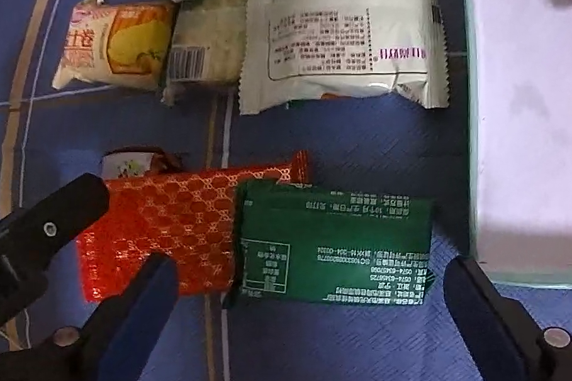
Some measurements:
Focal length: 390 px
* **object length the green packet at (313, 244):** 70 millimetres
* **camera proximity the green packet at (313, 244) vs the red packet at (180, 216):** the green packet
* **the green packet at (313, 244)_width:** 41 millimetres
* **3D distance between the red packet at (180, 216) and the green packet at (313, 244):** 63 millimetres
